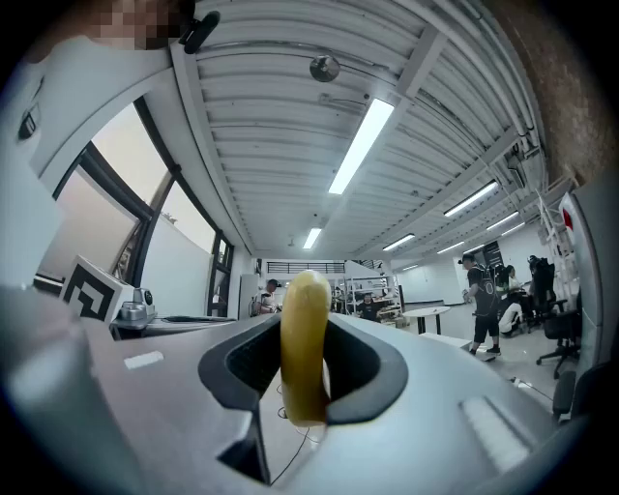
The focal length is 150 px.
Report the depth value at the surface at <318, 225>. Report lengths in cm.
315 cm
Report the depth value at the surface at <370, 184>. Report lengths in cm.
198 cm
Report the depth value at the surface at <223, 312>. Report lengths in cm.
275 cm
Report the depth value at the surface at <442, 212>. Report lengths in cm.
261 cm
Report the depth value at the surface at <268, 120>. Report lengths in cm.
110 cm
